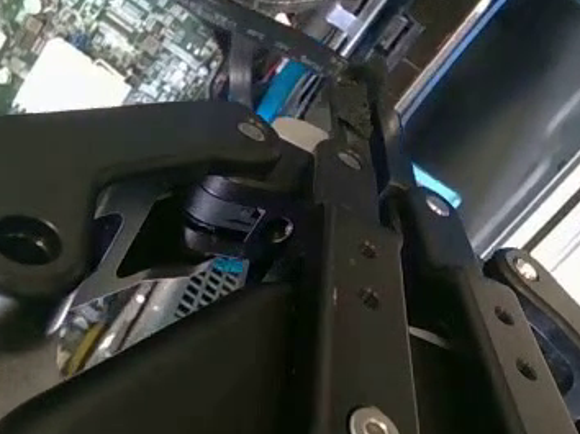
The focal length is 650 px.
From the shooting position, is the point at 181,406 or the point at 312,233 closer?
the point at 181,406

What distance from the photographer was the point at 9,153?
0.264ft

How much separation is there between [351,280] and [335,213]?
1.4cm

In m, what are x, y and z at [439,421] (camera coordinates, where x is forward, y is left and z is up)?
(0.080, -0.018, -0.025)

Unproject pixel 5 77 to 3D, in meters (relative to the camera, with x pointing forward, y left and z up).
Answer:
(0.325, 0.141, 0.070)

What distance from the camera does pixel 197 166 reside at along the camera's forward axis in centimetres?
9.8

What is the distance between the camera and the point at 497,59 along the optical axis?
279 mm

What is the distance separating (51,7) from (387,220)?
9.80 inches

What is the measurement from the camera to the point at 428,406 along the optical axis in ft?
0.268

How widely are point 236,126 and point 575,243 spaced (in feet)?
1.015

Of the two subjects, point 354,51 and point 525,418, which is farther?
point 354,51

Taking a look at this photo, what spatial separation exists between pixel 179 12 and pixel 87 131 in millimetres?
232

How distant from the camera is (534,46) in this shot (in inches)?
9.85

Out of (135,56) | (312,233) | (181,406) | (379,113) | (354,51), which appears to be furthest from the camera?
(135,56)

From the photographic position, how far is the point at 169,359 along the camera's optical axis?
2.87 inches

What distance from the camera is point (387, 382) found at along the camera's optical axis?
0.073m

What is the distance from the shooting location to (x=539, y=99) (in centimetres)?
22.1

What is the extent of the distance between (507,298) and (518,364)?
14 millimetres

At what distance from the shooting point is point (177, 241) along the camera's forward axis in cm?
10.4

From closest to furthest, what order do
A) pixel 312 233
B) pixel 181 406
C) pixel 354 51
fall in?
pixel 181 406
pixel 312 233
pixel 354 51

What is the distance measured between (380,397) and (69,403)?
0.031 meters

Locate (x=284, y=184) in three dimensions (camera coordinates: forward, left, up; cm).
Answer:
(10.9, 0.1, 0.6)

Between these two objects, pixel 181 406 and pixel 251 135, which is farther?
pixel 251 135
